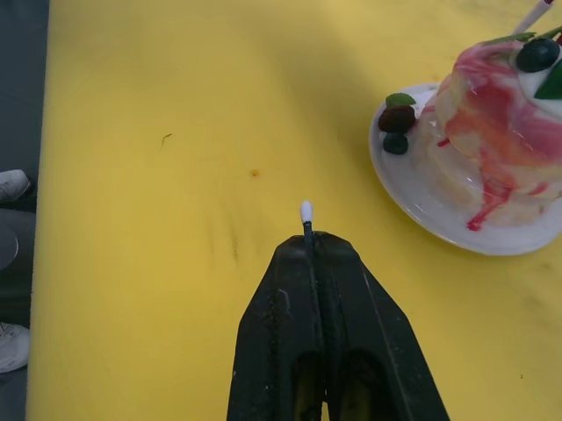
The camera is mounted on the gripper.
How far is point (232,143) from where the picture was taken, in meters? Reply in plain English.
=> Point (232,143) has a depth from the camera of 0.203 meters.
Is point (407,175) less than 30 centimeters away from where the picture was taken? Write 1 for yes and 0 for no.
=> 1
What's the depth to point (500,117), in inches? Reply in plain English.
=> In this image, the depth of point (500,117) is roughly 5.8 inches.
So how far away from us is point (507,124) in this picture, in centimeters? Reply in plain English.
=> The depth of point (507,124) is 14.6 centimeters.
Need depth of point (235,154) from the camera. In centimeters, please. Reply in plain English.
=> Measured from the camera, point (235,154) is 19.9 centimeters away.
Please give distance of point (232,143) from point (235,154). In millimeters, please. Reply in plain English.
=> The 3D distance between point (232,143) and point (235,154) comes to 8 millimeters.
